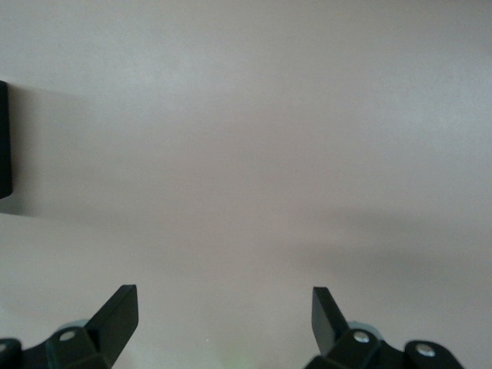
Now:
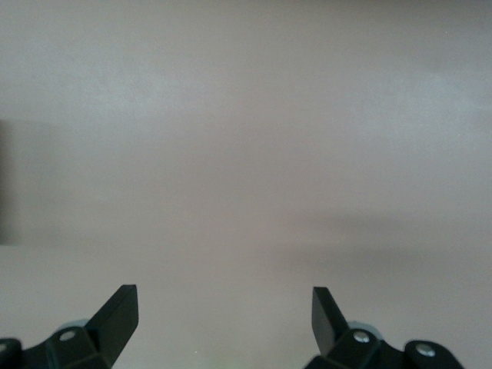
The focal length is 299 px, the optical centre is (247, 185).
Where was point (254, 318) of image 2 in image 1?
[269, 313]
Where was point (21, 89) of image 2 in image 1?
[47, 58]
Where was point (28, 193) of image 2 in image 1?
[49, 165]
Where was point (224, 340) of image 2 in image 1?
[235, 333]
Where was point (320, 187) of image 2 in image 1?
[352, 182]
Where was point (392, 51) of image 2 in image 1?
[448, 33]
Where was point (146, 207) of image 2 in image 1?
[165, 188]
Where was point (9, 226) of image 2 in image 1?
[29, 197]
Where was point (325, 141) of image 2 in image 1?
[361, 132]
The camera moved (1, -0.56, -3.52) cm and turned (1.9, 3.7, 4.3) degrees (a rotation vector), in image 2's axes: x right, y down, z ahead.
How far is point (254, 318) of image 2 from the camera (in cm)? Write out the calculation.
In image 1: (269, 313)
Lens distortion: small
Without the rotation = (269, 313) rotated by (-1.9, -3.7, -4.3) degrees = (260, 323)
Disparity in x = 260 − 254 = 6 px, too small to triangulate
Depth by eye ≈ 62.8 cm
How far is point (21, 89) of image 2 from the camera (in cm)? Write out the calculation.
In image 1: (47, 58)
Lens distortion: small
Without the rotation = (47, 58) rotated by (-1.9, -3.7, -4.3) degrees = (12, 80)
Disparity in x = 12 − 21 = -9 px, too small to triangulate
Depth by eye ≈ 55.5 cm
